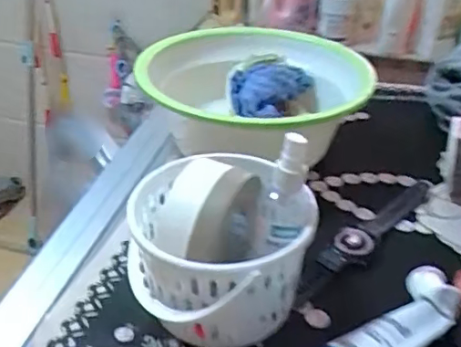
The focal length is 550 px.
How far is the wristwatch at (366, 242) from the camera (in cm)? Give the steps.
Opposite edges: (294, 308), (428, 184)
Real size ~ 17.5 cm
Size in the image = sqrt((428 - 294)**2 + (308 - 184)**2) = 183 px
Depth = focal length * real size / size in the image = 550 * 17.5 / 183 = 52.6 cm
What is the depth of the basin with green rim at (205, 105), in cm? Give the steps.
Opposite edges: (133, 70), (374, 90)
Real size ~ 28.8 cm
Size in the image = sqrt((374 - 133)**2 + (90 - 70)**2) = 242 px
Depth = focal length * real size / size in the image = 550 * 28.8 / 242 = 65.5 cm
